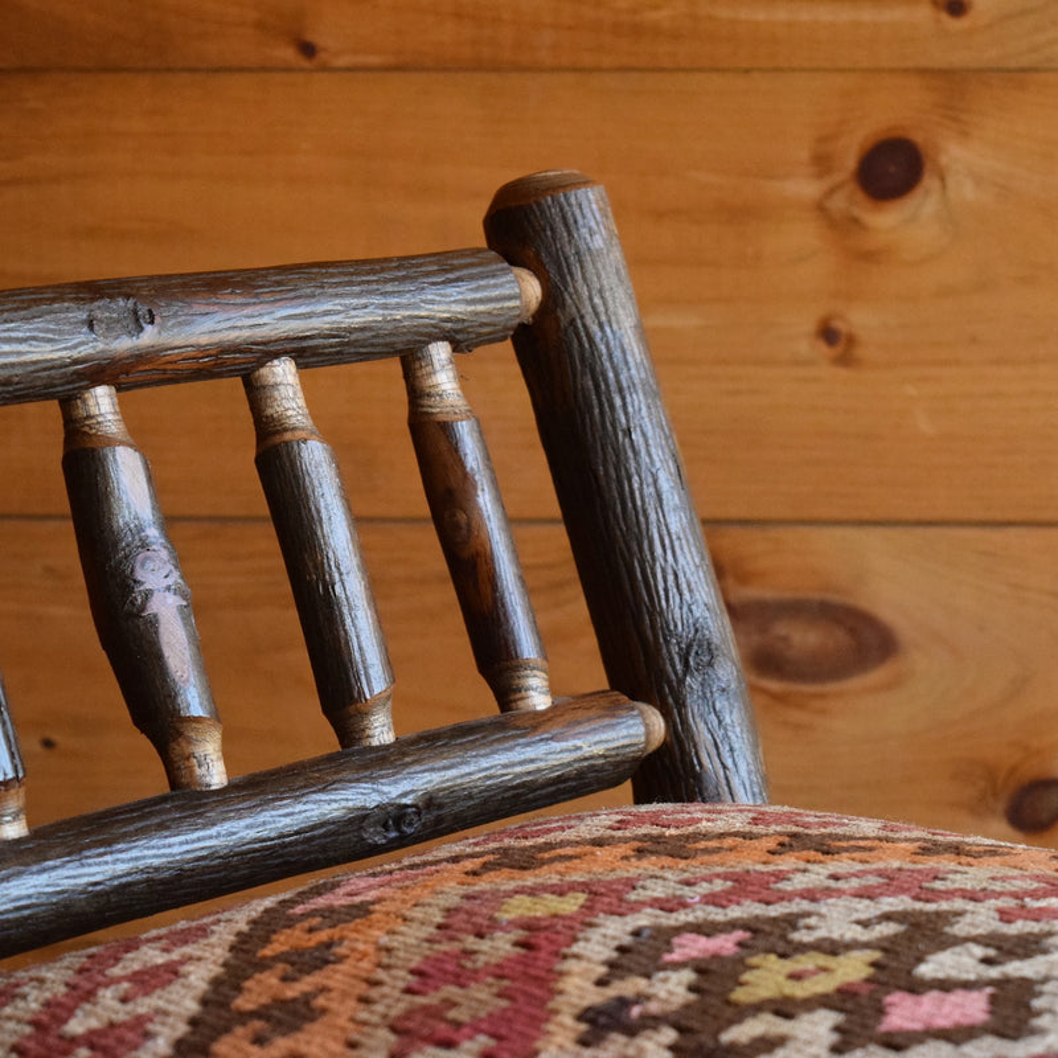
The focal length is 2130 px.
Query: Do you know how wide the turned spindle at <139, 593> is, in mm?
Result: Just about 36 mm.
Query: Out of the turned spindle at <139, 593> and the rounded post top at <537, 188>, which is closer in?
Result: Pretty sure it's the turned spindle.
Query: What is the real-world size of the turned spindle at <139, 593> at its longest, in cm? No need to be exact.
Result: 15 cm, roughly.
